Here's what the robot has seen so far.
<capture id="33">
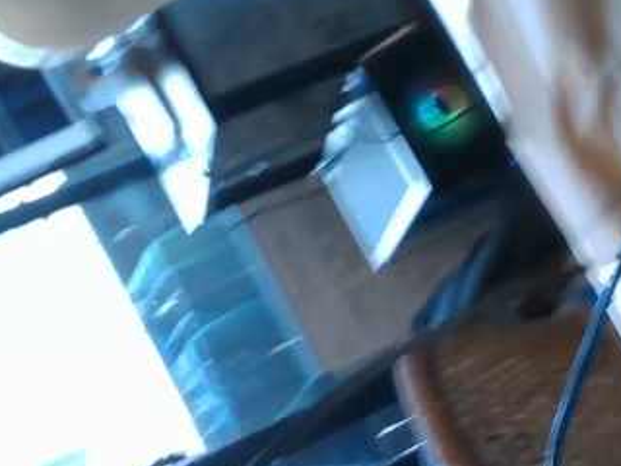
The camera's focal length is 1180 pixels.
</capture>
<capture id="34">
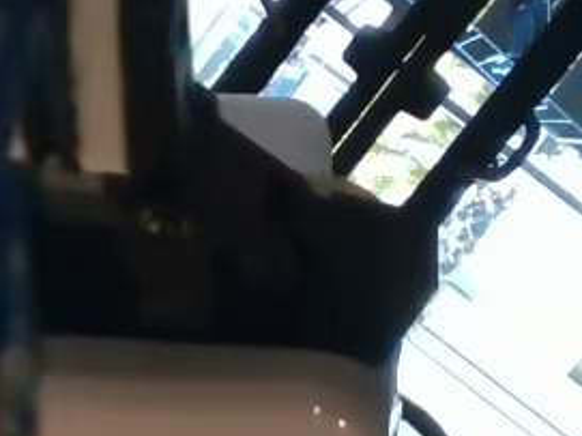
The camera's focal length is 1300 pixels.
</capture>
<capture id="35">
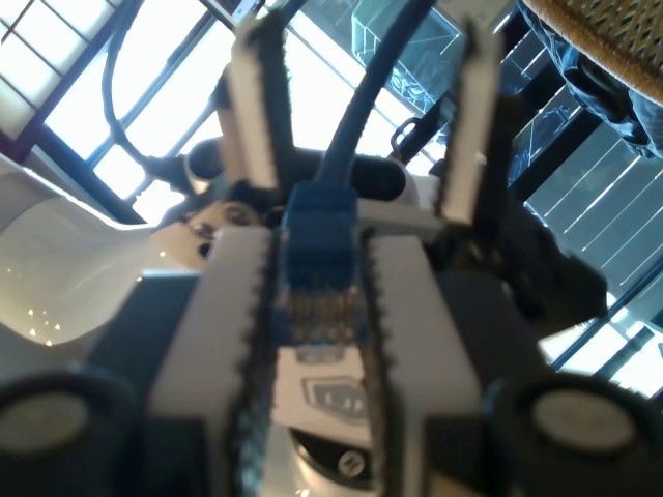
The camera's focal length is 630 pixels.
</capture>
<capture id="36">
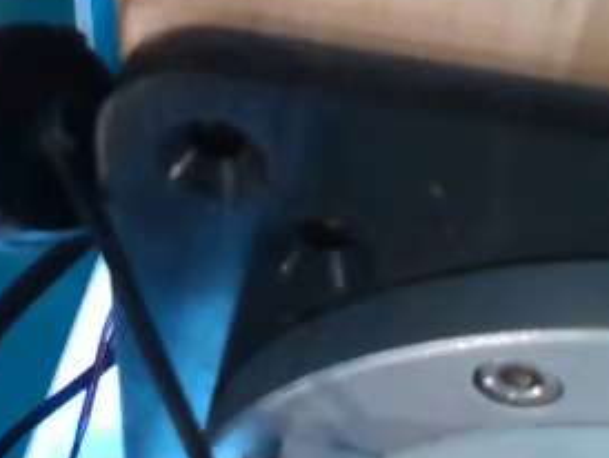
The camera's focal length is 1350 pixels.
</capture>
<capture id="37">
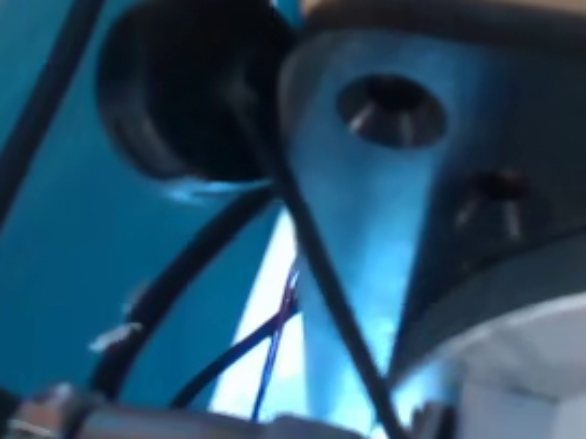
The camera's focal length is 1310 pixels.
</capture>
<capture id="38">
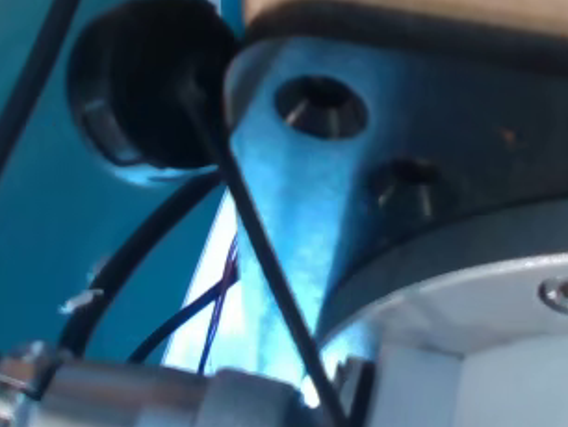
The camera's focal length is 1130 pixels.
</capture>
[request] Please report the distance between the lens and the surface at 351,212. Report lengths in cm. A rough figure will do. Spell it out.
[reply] Fifteen centimetres
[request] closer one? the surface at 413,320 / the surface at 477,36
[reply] The surface at 477,36
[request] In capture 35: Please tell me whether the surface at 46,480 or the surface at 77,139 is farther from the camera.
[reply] The surface at 77,139
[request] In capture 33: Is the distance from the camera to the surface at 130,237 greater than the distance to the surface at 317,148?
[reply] Yes
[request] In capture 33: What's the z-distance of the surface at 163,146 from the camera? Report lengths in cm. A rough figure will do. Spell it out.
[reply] Two hundred twenty-six centimetres
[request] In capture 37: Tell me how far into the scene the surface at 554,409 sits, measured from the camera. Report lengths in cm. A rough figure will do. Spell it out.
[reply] Fifteen centimetres
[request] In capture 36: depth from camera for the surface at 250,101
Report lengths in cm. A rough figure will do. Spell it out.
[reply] Thirteen centimetres
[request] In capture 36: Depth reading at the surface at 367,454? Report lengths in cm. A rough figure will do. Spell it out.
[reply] Fifteen centimetres
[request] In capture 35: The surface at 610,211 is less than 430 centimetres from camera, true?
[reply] Yes
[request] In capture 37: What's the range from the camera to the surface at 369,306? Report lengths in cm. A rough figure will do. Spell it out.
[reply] Sixteen centimetres
